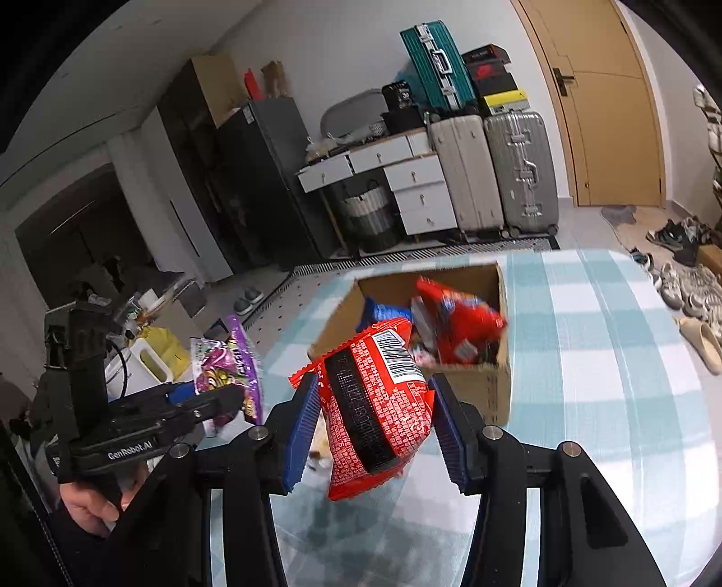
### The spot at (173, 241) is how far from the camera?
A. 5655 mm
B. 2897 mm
B.

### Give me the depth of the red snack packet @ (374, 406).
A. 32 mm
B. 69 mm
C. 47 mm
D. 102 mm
D.

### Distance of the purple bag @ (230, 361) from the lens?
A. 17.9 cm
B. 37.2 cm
A.

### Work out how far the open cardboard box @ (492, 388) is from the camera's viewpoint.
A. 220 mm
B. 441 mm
A.

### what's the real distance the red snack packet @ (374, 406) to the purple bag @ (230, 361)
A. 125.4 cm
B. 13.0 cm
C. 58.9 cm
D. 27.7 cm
B.

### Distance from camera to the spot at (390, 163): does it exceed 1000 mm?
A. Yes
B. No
A.

